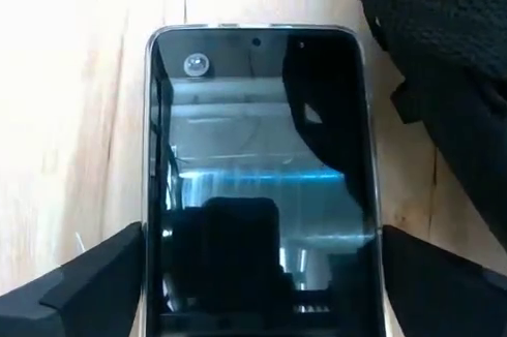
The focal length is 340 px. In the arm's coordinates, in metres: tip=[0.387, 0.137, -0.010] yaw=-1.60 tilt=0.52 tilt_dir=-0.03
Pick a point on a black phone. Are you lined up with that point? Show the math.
Black phone: at (262, 186)
Where the gripper would land: (273, 244)
Gap right in the picture ≈ -0.004 m
Gap up in the picture ≈ 0.018 m
Picture right, in the arm's axes = (cos(yaw), sin(yaw)) = (cos(-1.60), sin(-1.60)) = (-0.029, -1.000)
Picture up, in the arm's axes = (-sin(yaw), cos(yaw)) = (1.000, -0.029)
Move = gap right × picture right + gap up × picture up = -0.004 × (-0.029, -1.000) + 0.018 × (1.000, -0.029) = (0.018, 0.003) m
New position = tip + move = (0.387, 0.137) + (0.018, 0.003) = (0.405, 0.140) m
Distance to move = √(0.018² + 0.003²) = 0.018 m
Lined up (within 0.02 m)? 0.018 < 0.02, so yes
